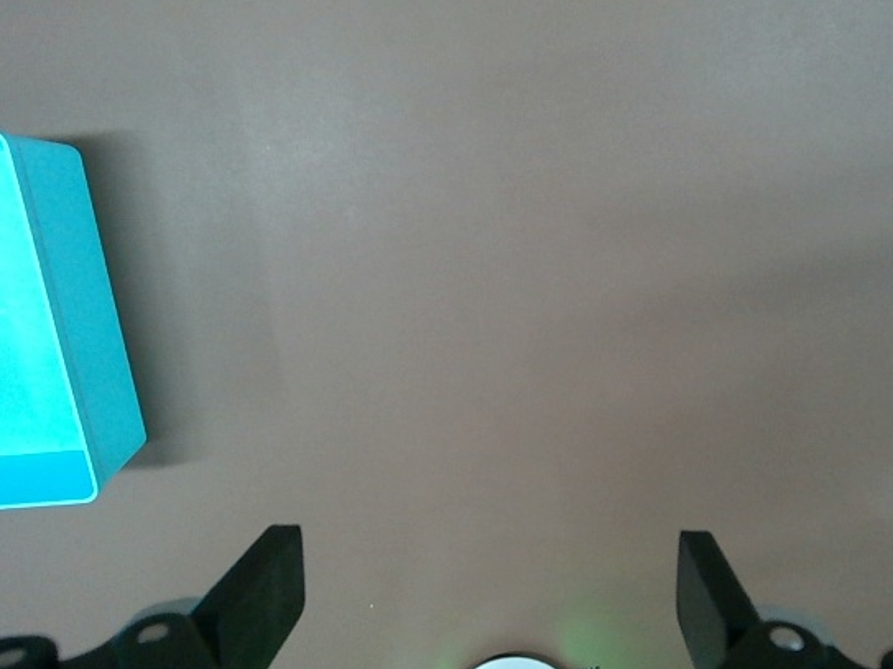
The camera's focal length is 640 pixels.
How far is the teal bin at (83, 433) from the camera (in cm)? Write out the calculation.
Actual span ≈ 32.0 cm
Edge pixels: (73, 148), (73, 502)
Span in the image = 502 - 148 = 354 px
Depth = focal length * actual span / span in the image = 640 * 32.0 / 354 = 57.9 cm
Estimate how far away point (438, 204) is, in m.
0.61
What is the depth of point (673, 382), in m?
0.66
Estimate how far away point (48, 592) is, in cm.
69.4
